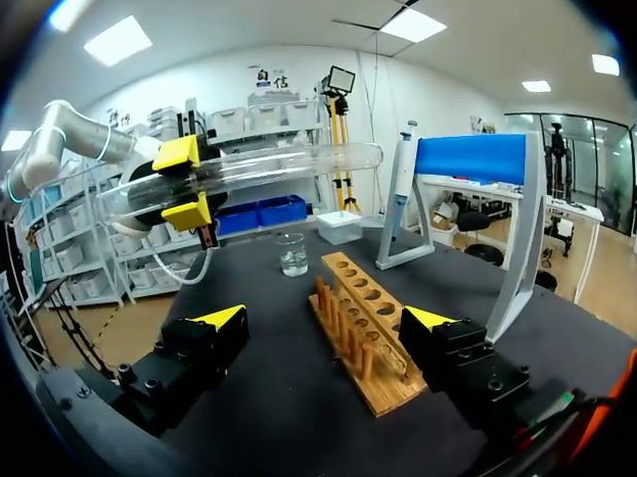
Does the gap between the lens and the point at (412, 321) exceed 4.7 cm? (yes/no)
yes
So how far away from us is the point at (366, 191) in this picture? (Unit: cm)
Roughly 264.6 cm.
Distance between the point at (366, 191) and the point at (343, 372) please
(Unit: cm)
That's roughly 260.3 cm.
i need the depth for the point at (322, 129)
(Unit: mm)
Roughly 1743 mm.
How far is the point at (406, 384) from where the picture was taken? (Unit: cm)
Somewhere near 17.6 cm.
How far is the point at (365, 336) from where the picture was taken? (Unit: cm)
Approximately 26.3 cm.
